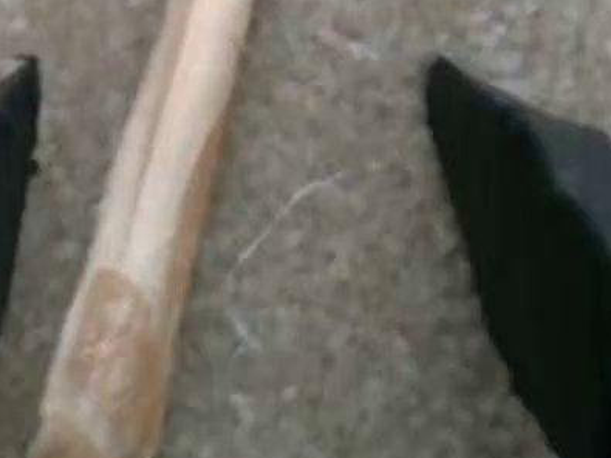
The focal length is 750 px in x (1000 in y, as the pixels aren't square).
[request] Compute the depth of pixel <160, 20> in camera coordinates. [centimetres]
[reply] It's about 14.5 cm away.
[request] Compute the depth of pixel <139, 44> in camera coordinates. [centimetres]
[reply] It's about 14.4 cm away.
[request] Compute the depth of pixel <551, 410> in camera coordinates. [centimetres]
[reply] It's about 12.0 cm away.
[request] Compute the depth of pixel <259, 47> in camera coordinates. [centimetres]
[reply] It's about 14.4 cm away.
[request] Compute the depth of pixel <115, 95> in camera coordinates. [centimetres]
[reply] It's about 14.2 cm away.
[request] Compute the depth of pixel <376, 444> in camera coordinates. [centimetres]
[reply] It's about 13.0 cm away.
